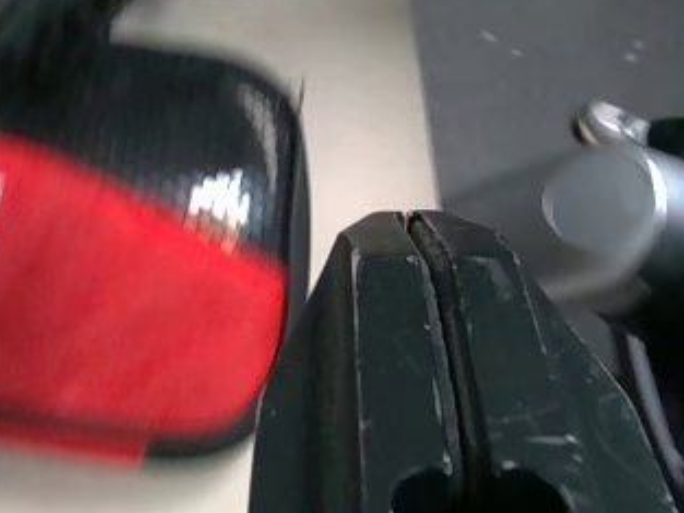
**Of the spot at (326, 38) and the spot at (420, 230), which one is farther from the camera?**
The spot at (326, 38).

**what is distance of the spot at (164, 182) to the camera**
~24 cm.

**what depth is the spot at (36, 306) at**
~21 cm.

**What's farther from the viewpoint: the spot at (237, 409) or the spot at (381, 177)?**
The spot at (381, 177).

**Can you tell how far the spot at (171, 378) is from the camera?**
~21 cm.

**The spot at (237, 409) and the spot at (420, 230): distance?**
~14 cm.

